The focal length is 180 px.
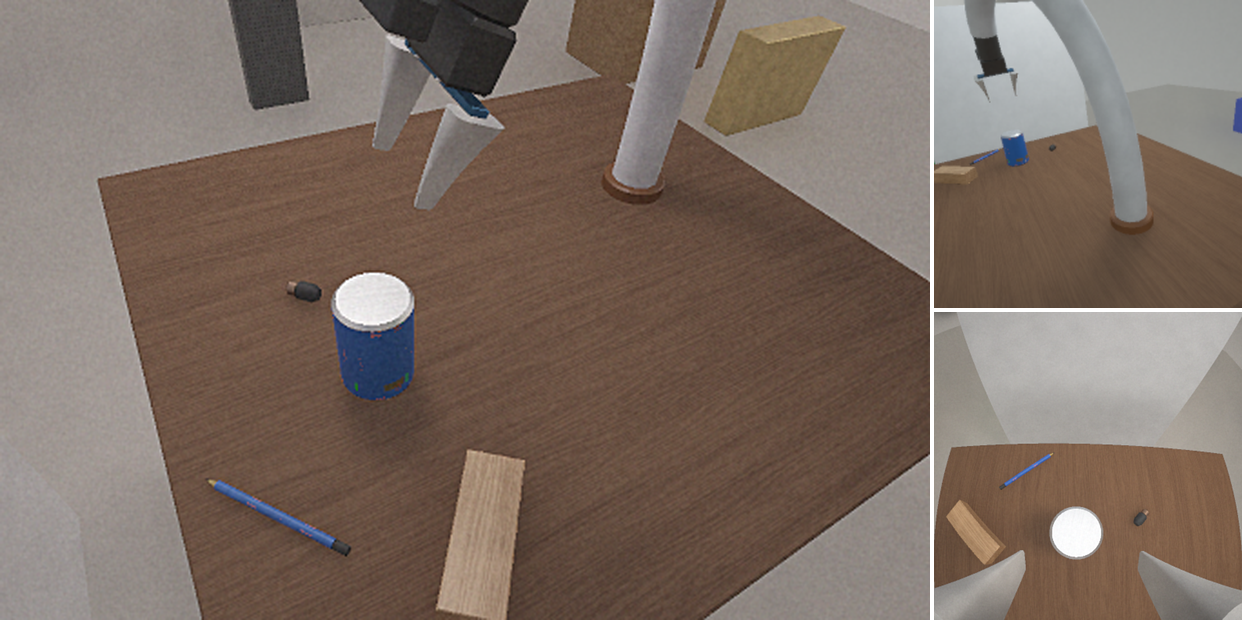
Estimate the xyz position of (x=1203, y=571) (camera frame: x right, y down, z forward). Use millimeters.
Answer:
(281, 246, 305)

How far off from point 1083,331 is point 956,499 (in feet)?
1.81

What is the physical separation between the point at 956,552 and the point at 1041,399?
1.962 feet

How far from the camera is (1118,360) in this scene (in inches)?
19.79

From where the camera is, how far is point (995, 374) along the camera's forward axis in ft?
1.66

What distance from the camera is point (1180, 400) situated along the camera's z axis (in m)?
0.66

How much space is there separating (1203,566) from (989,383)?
878 millimetres

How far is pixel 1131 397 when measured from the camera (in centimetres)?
65.9

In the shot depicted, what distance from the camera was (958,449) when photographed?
0.37 metres

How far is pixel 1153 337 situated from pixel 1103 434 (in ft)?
1.82

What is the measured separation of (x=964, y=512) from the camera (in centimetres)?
27.8

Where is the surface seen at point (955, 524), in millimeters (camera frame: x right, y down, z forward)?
(-262, 112, 264)

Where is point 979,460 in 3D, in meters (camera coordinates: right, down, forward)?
(-0.258, -0.017, 0.365)

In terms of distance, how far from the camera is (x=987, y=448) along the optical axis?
38.1 cm

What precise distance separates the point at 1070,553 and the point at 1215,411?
241.6 cm

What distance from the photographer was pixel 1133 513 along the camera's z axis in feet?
1.16

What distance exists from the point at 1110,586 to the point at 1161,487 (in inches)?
9.64

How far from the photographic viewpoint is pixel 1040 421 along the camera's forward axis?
30.80 inches
